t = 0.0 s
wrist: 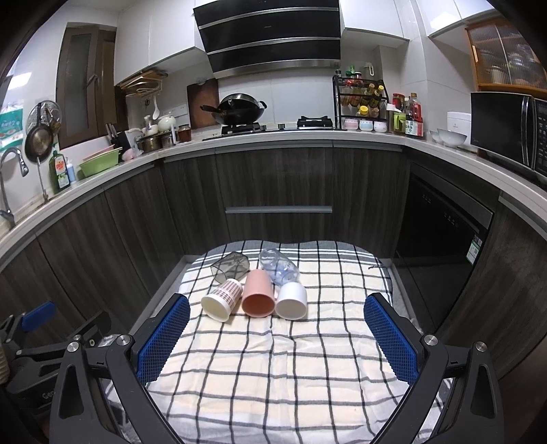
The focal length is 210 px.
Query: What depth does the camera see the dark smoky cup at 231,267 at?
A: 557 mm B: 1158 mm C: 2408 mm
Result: A
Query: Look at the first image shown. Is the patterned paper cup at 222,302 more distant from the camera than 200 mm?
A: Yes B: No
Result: A
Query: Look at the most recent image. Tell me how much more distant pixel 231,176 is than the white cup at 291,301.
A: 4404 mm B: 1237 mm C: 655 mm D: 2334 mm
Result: C
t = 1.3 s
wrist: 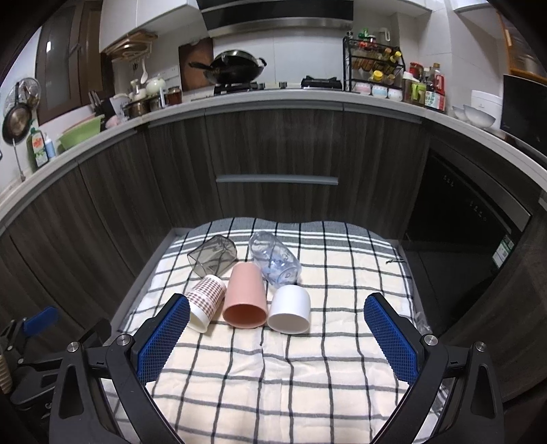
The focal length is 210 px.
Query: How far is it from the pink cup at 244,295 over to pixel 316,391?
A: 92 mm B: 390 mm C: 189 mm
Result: C
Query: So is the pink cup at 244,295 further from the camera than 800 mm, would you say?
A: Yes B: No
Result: B
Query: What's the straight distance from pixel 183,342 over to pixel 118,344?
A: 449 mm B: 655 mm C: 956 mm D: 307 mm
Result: D
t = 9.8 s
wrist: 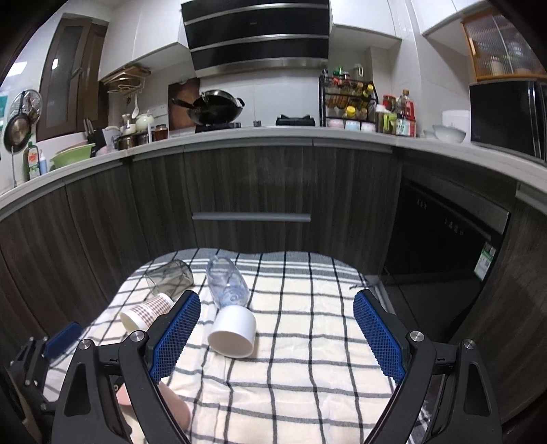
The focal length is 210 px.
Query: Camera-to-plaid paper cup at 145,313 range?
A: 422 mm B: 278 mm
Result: B
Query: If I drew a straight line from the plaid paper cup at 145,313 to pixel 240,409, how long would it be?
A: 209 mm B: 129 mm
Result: A
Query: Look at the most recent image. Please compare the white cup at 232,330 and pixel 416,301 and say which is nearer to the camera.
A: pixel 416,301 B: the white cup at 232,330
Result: B
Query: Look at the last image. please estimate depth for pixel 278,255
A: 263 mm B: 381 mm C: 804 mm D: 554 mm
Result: D
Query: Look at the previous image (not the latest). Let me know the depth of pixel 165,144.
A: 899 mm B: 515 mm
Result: A
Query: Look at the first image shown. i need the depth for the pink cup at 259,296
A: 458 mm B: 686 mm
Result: A
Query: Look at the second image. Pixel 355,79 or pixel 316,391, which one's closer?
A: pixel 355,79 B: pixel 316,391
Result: B
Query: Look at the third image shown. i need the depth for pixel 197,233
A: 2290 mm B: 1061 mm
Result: B
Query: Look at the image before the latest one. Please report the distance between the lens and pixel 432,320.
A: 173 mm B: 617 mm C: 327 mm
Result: B
